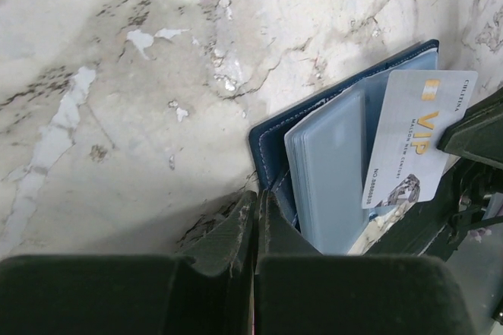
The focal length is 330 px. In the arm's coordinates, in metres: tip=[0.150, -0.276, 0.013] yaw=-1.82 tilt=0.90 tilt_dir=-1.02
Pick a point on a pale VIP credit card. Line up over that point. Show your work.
Pale VIP credit card: pixel (414, 141)
Spot straight below the gripper: (253, 195)
Gap right in the image ≈ 0.094 m
Gap up in the image ≈ 0.016 m
Image right, in the arm's axes = (cos(yaw), sin(yaw)) = (cos(-1.82), sin(-1.82)) = (-0.247, -0.969)
Image up, in the arm's axes = (-sin(yaw), cos(yaw)) = (0.969, -0.247)
Move = gap right × image right + gap up × image up = 0.094 × (-0.247, -0.969) + 0.016 × (0.969, -0.247) = (-0.008, -0.095) m
Target = tip + move = (0.150, -0.276) + (-0.008, -0.095) = (0.142, -0.371) m
Length of the move = √((-0.008)² + (-0.095)²) = 0.095 m
Lined up to begin with (within 0.02 m)? 0.095 ≥ 0.02, so no
